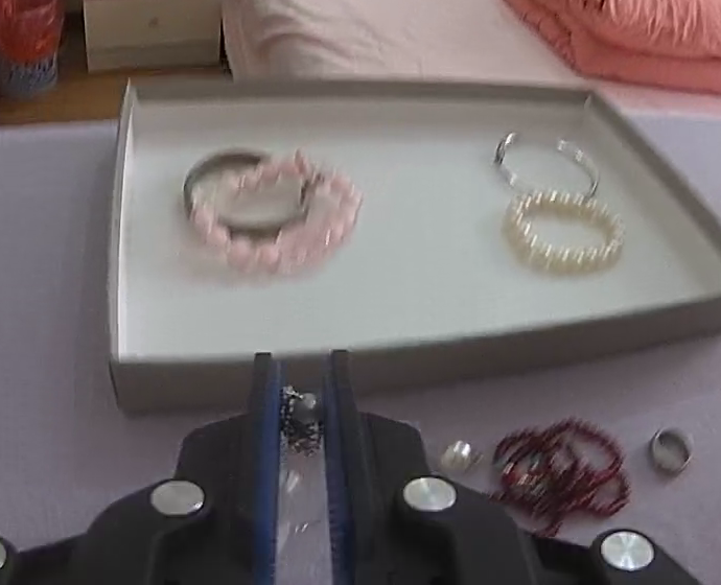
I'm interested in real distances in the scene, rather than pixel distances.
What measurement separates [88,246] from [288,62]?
1000mm

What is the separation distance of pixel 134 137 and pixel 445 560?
0.340 metres

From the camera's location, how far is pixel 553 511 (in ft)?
0.765

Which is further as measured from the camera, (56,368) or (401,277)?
(401,277)

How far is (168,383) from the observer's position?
226 mm

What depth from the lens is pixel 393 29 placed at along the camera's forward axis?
4.121 feet

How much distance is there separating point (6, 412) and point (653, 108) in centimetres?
131.4

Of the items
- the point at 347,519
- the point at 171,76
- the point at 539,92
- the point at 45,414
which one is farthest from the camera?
the point at 171,76

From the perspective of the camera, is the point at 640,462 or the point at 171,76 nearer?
the point at 640,462

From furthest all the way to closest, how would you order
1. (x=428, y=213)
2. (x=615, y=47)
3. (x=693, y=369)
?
(x=615, y=47), (x=428, y=213), (x=693, y=369)

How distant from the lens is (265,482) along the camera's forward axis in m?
0.076

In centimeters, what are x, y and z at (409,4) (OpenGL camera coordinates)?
(12.1, 65.3, -136.2)

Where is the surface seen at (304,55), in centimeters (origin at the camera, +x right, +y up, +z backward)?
(-10.2, 44.8, -115.7)

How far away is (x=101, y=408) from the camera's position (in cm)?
23.6

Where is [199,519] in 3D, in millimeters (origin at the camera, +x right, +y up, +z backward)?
(-18, -26, -69)

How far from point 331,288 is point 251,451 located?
8.70 inches

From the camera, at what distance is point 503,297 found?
0.314 m

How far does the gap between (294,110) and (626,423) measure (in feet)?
0.861

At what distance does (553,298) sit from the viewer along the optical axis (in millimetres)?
318

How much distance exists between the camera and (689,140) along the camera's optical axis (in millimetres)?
477

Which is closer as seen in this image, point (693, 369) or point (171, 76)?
point (693, 369)

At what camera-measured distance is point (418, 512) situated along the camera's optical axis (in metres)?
0.071

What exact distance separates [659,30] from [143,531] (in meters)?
1.393
